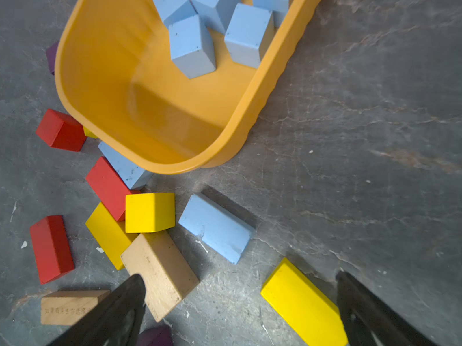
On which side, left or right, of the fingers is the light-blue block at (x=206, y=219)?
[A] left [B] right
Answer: A
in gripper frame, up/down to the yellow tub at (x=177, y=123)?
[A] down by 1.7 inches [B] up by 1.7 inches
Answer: B
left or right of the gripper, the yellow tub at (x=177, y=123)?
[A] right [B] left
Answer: B
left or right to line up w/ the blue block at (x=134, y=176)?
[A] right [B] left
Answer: B
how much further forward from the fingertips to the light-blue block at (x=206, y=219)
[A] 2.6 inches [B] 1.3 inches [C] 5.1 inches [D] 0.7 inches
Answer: A
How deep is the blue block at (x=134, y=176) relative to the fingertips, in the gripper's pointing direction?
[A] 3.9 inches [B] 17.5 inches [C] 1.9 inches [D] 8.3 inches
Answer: A
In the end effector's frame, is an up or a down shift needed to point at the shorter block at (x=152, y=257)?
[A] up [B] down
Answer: B
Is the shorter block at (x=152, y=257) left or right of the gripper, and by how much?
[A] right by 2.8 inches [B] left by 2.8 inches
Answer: B
